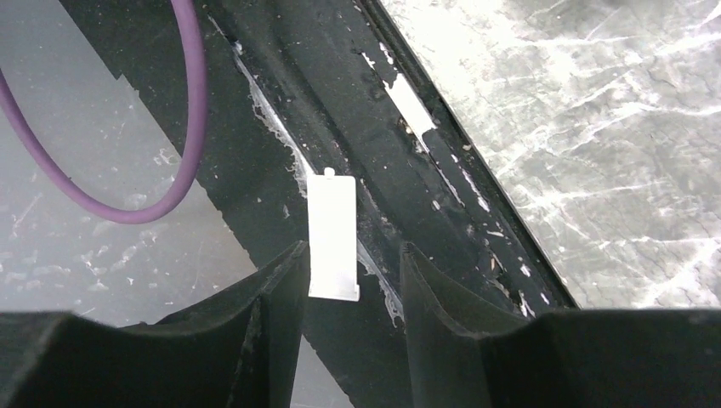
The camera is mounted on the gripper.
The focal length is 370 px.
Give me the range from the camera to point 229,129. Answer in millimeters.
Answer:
around 185 mm
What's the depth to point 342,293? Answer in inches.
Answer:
around 7.4 in
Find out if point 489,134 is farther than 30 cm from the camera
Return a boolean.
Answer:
false
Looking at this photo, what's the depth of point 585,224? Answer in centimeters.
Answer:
around 16.7 cm
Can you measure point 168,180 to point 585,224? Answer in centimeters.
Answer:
around 20.9 cm
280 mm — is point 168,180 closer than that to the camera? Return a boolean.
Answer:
true
